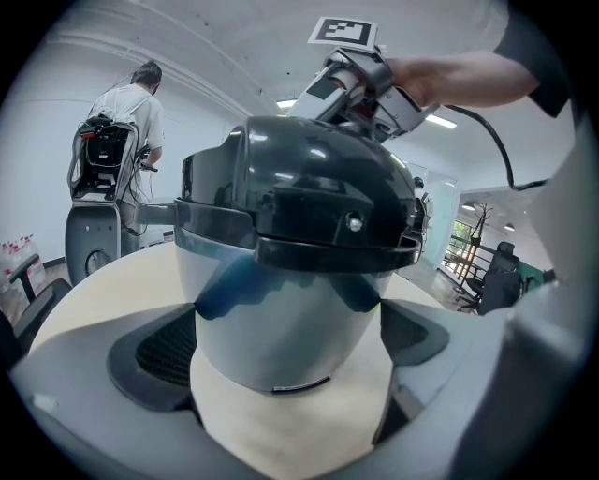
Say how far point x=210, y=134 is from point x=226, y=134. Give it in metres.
Around 0.505 metres.

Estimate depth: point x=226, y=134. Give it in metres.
Around 2.762 metres.

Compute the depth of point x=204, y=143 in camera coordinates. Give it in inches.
Around 92.3 inches.

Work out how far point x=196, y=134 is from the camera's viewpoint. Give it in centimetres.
Around 208.4 centimetres.

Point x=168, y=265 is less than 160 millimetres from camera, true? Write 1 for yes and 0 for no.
0

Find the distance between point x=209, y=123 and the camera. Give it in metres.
Around 2.234 metres.

